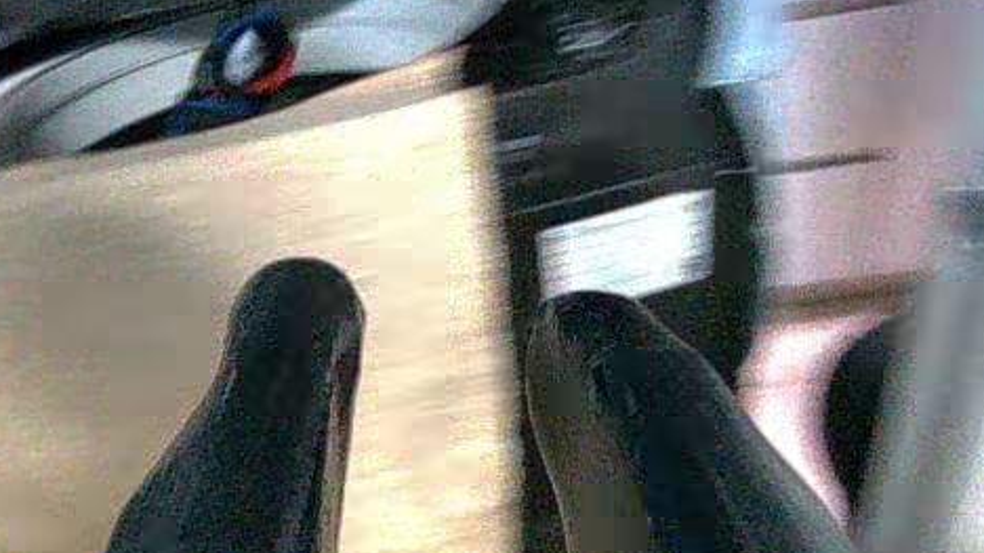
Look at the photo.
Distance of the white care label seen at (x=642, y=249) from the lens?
Roughly 0.33 metres.
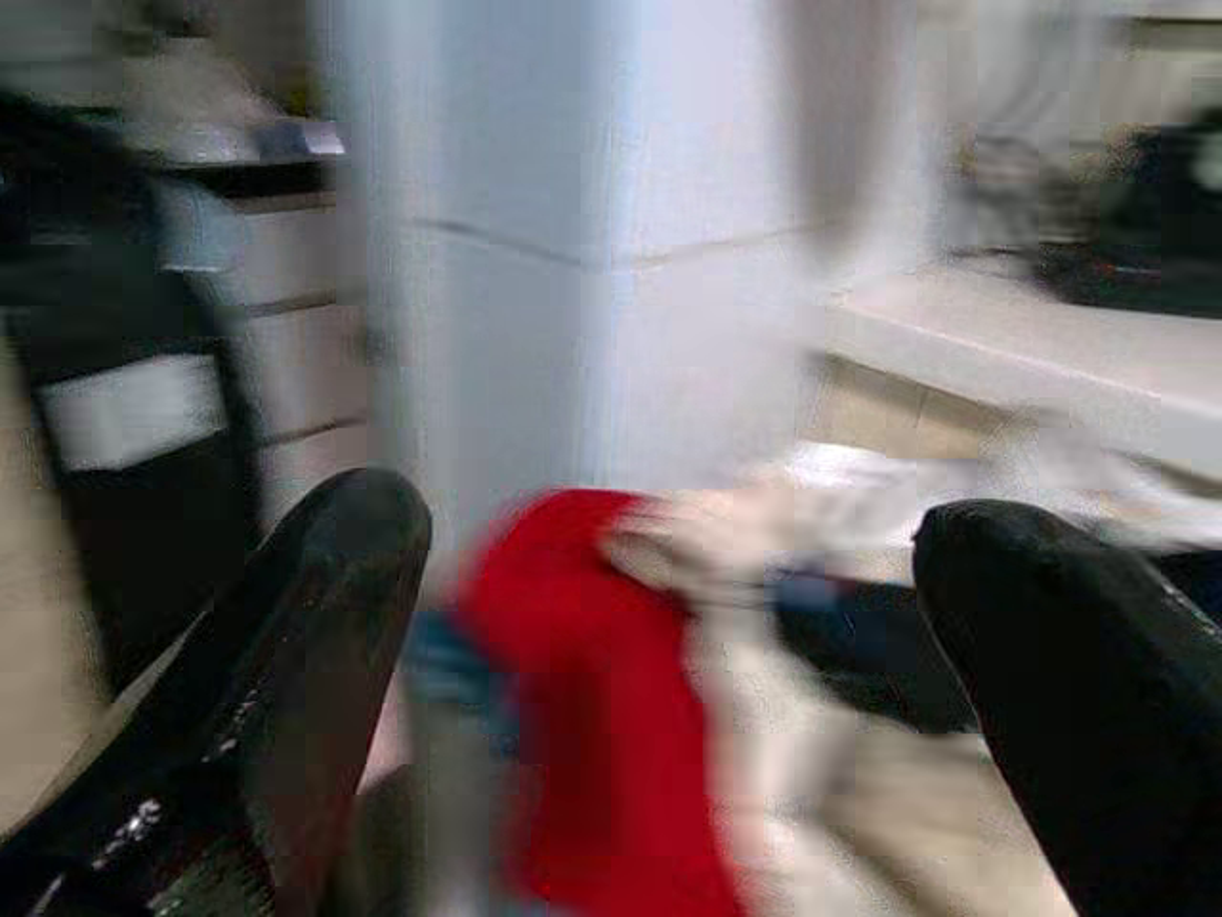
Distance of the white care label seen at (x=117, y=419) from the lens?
Roughly 0.37 metres.
